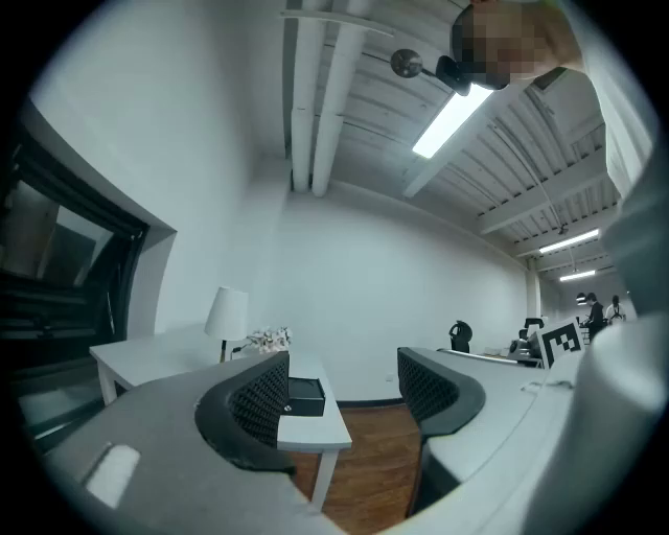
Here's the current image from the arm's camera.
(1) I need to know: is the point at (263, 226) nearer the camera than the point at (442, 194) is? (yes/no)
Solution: Yes
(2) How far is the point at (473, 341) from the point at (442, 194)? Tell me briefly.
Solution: About 220 centimeters apart.
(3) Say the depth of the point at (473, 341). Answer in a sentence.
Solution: I'd estimate 176 centimeters.
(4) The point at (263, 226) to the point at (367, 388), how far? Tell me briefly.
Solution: 195 centimeters
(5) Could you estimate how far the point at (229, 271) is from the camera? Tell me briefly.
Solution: Roughly 121 centimeters from the viewpoint.
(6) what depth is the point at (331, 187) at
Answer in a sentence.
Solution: Its depth is about 177 centimeters.
